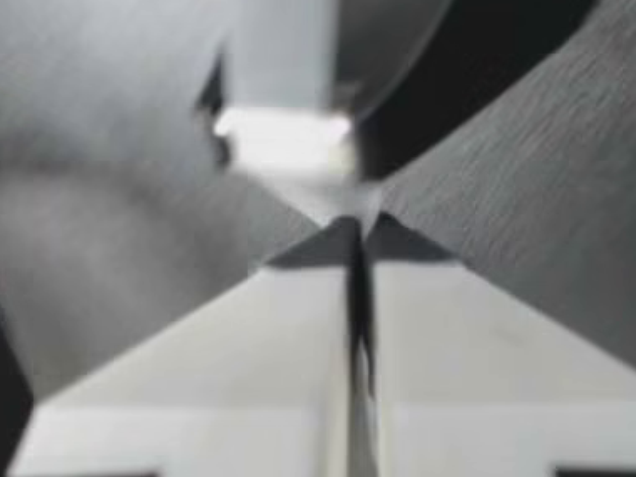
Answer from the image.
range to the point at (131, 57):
11.1 inches
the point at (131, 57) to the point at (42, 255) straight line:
4.7 inches
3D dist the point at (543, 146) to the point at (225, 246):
4.6 inches
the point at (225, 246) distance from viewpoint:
11.7 inches
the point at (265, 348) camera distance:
3.1 inches
